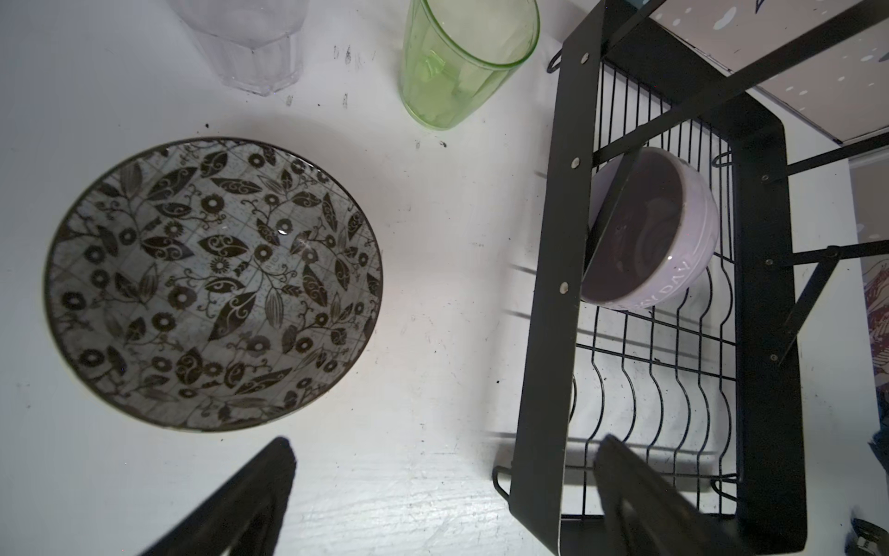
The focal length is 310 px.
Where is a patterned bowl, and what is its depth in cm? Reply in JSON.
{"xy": [214, 279], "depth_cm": 16.5}
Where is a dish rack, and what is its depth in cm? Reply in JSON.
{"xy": [686, 371], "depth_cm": 34.1}
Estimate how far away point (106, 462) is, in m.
0.169
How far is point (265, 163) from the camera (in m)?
0.151
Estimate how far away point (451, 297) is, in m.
0.254
